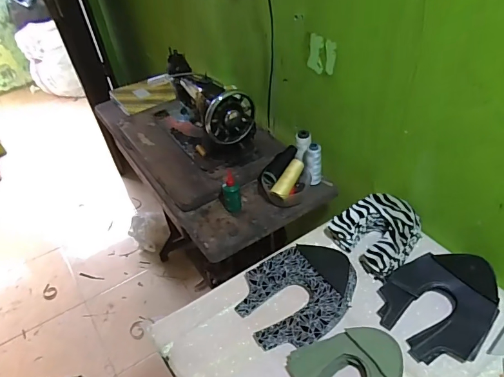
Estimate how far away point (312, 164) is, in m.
0.981
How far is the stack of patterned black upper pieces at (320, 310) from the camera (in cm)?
77.1
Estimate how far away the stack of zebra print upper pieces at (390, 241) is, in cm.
85.1
